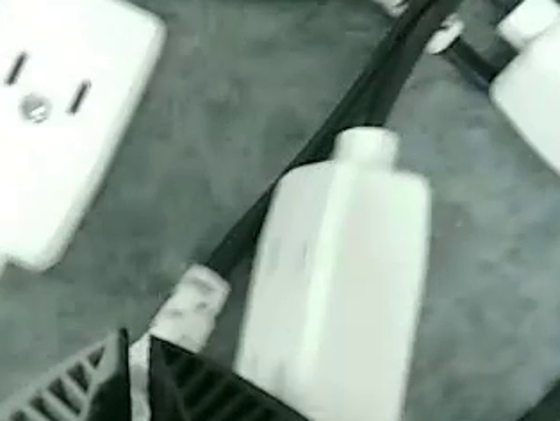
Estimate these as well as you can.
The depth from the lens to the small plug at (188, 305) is 15.1 centimeters.
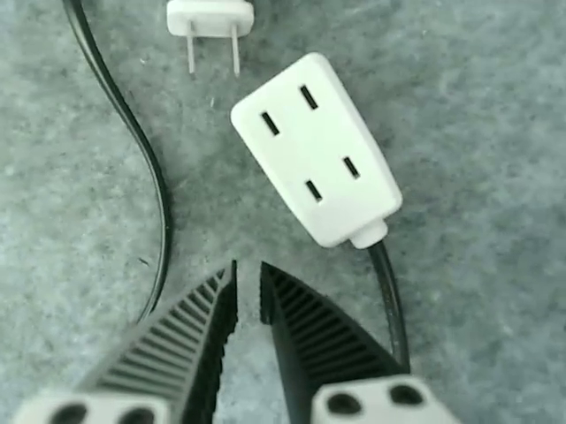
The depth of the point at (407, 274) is 13.2 centimeters.
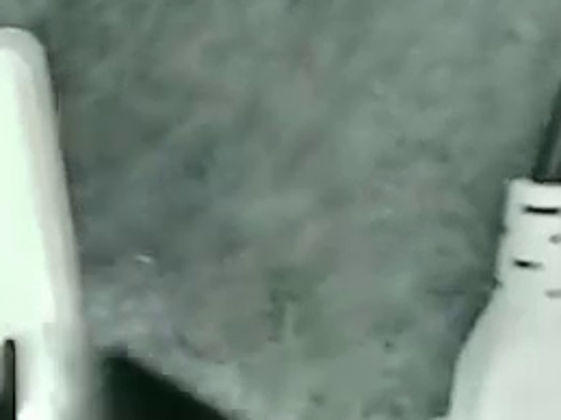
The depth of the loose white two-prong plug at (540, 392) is 13.2 centimeters.
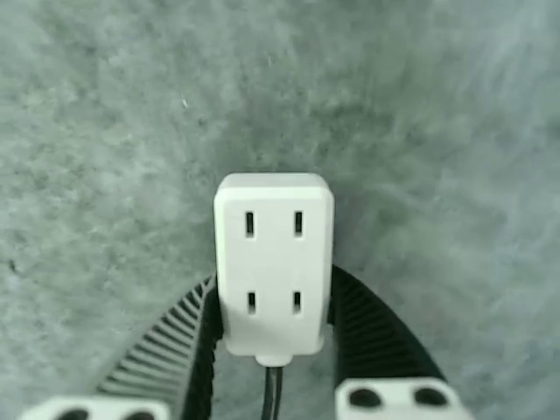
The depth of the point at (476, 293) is 13.8 centimeters.
